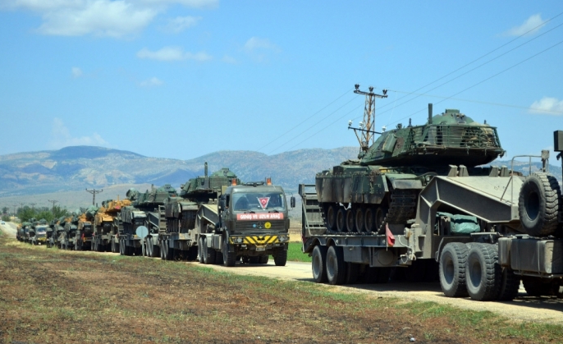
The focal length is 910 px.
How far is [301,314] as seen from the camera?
14722mm

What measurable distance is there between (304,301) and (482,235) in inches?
145

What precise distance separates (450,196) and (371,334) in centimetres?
687

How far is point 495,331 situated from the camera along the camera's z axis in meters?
12.5

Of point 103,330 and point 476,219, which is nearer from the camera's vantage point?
point 103,330

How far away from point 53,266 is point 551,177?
64.1ft

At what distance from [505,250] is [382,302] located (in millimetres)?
2651

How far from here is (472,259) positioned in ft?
55.3

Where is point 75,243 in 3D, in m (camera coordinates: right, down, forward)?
(-14.93, 5.19, 65.82)

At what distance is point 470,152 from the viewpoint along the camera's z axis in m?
20.7

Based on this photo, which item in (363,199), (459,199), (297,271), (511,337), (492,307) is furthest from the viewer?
(297,271)

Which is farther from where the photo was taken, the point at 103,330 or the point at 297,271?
the point at 297,271

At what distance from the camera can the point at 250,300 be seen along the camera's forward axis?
1717cm

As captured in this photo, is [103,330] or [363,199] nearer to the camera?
[103,330]

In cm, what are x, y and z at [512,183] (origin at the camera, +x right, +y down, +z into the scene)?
(421, 21, 1650)

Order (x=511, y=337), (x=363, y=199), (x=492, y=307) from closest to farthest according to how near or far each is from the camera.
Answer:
(x=511, y=337) < (x=492, y=307) < (x=363, y=199)

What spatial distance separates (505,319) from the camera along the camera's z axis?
44.3ft

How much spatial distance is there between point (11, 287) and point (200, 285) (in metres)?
4.26

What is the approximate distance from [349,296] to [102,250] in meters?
44.5

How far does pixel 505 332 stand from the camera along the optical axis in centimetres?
1230

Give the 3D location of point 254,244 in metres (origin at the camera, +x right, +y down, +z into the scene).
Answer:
(-0.93, 2.51, 31.47)

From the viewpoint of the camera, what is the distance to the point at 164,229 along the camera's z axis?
1715 inches

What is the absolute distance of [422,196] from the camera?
1976 cm
